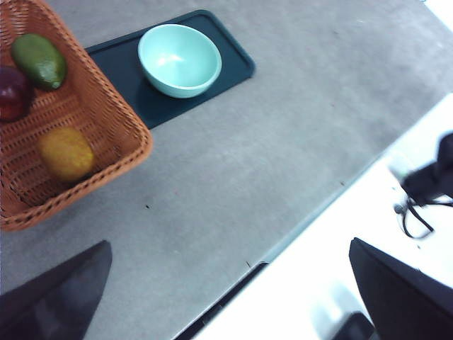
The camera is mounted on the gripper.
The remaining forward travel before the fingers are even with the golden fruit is 25.1 cm.
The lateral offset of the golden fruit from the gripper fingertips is 19.1 cm left.
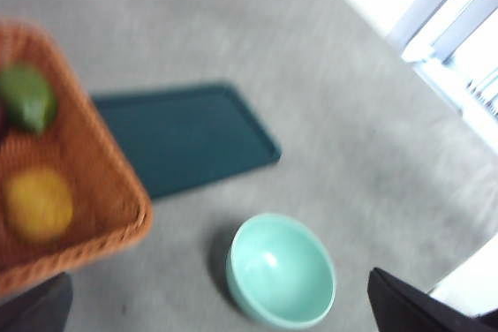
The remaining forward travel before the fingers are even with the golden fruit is 20.6 cm.
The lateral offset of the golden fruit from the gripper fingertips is 15.4 cm left.
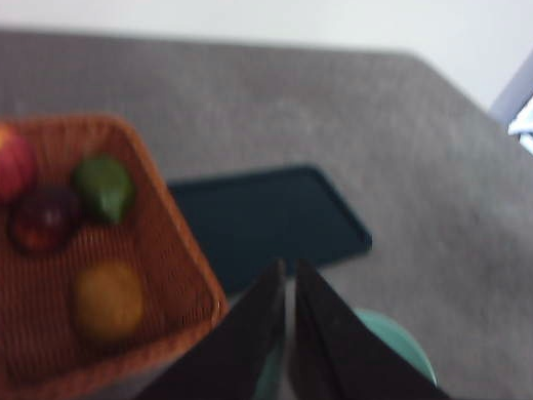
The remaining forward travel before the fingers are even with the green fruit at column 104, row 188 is 30.7 cm.
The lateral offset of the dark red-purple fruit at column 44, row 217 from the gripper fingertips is 21.2 cm left.
